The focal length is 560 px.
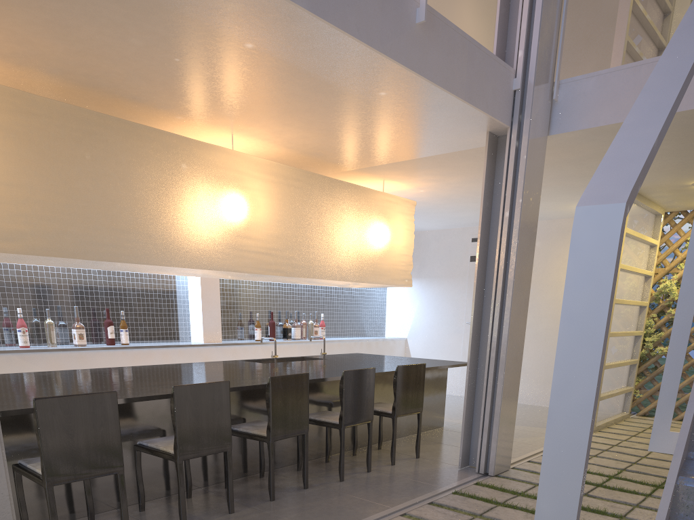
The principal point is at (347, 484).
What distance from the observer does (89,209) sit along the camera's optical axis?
1.69m

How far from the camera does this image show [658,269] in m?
3.49

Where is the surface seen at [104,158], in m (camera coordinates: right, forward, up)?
(-0.74, 1.69, 0.99)

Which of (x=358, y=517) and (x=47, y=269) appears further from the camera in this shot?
(x=47, y=269)

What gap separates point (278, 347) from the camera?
3.60m

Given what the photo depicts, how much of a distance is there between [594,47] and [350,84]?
8.92 ft

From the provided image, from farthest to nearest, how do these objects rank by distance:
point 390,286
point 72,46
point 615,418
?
point 615,418 → point 390,286 → point 72,46

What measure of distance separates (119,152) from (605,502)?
6.40 ft

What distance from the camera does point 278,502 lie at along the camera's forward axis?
1.87m

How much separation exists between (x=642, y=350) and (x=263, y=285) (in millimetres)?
2504

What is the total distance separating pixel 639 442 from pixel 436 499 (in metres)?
1.57

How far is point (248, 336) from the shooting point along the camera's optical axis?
3.66 meters

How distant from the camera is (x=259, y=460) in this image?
2172 millimetres

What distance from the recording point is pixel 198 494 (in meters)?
1.92

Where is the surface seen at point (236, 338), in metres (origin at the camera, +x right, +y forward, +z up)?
(-0.71, 3.59, 0.94)

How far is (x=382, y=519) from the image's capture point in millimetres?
1748

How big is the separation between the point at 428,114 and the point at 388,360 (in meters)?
1.30

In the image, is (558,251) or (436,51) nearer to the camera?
(436,51)

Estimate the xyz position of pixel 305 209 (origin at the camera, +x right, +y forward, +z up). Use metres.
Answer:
(-0.17, 2.33, 1.15)

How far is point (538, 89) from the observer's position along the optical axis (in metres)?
1.85

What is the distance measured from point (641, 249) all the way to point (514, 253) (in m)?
1.71

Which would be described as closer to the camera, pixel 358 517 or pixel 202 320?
pixel 358 517

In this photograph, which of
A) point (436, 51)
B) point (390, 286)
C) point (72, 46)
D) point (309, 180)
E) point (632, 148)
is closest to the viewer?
point (632, 148)
